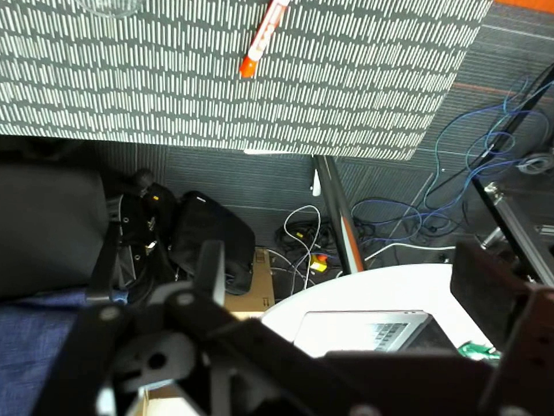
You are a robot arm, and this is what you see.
The scene depth at the point at <412, 196> is 1670 mm.
The scene depth at the point at <201, 351> is 99 mm.
The scene depth at the point at <6, 290> is 1012 mm.
